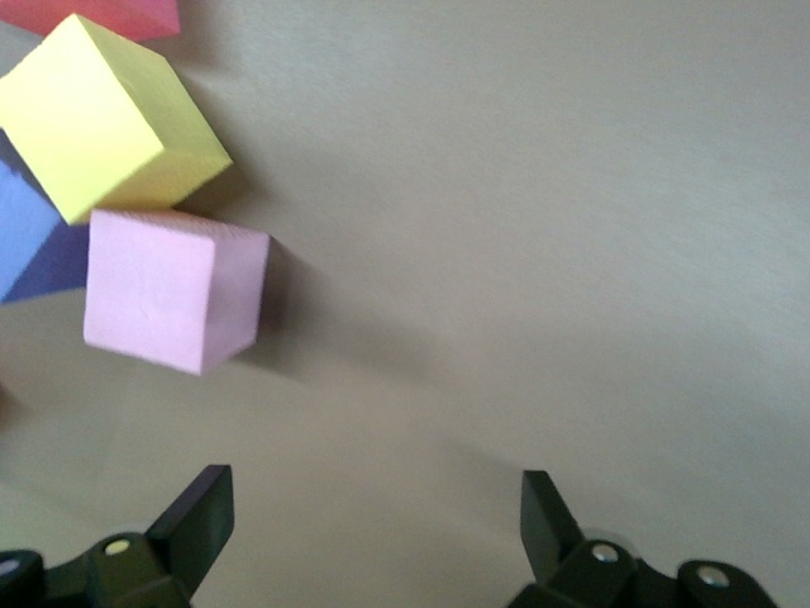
Question: Side offset from my fingertips to the yellow block at pixel (99, 117)? [mm]
Answer: left: 120 mm

Question: Side offset from my fingertips to the pink block at pixel (175, 278)? [mm]
Answer: left: 93 mm

Question: Where does the pink block at pixel (175, 278) lie vertically with respect to the gripper's line of approach, according to the wrist camera? [mm]
Answer: up: 71 mm

Question: how much further forward from the jaw tips to the pink block at pixel (175, 278)
[mm]
Answer: 58 mm

Question: vertical distance from gripper axis to the yellow block at pixel (99, 117) (gripper frame)? [mm]
Answer: up: 139 mm

Question: Would moving the gripper 100 mm in its pointing direction leave it still before the yellow block at pixel (99, 117)? Yes or no?
Answer: no

